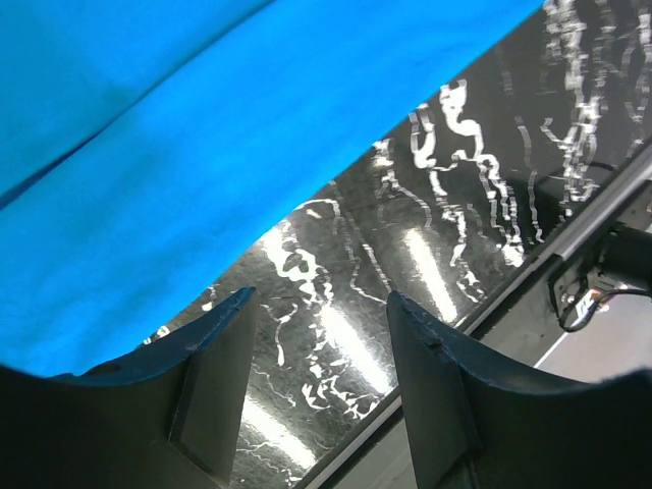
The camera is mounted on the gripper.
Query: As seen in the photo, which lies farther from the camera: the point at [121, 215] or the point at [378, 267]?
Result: The point at [378, 267]
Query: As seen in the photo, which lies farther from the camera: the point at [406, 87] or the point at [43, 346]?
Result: The point at [406, 87]
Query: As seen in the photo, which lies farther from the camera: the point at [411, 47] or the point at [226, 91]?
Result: The point at [411, 47]
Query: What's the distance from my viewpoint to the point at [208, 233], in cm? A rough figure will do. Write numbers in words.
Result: Twenty-three centimetres
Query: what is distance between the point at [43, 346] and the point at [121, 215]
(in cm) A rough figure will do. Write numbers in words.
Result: Eight centimetres
